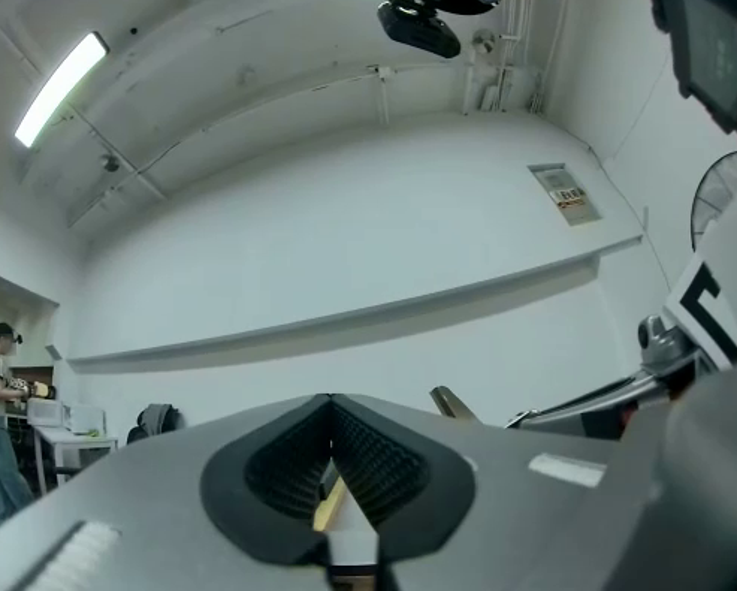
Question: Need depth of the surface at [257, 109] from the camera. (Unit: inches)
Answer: 53.3in.

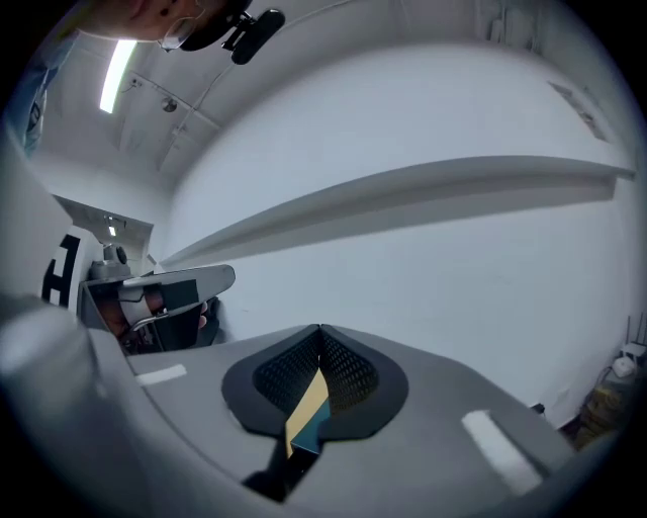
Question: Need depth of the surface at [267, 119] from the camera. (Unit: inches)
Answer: 36.3in.

